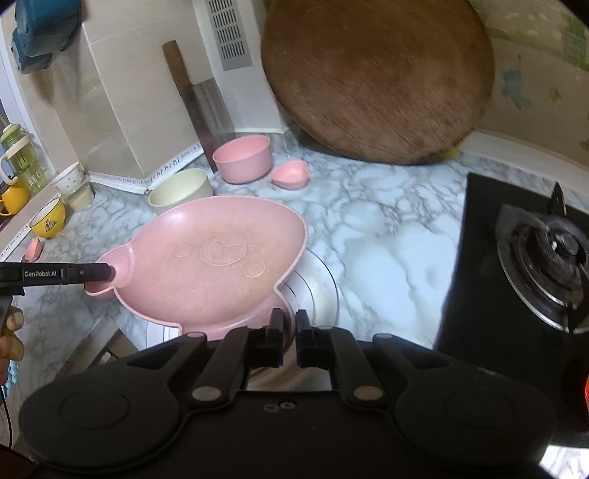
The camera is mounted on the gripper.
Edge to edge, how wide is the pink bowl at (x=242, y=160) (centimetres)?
9.9cm
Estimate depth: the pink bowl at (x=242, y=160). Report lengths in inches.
17.4in
